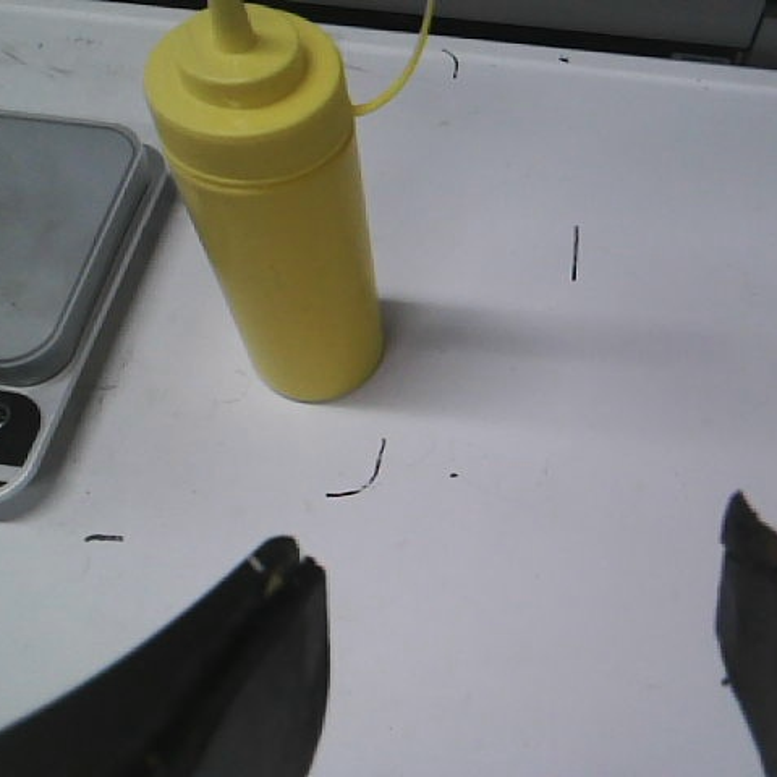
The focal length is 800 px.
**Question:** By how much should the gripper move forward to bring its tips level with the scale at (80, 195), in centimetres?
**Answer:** 28.7 cm

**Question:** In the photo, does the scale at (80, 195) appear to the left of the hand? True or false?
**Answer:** true

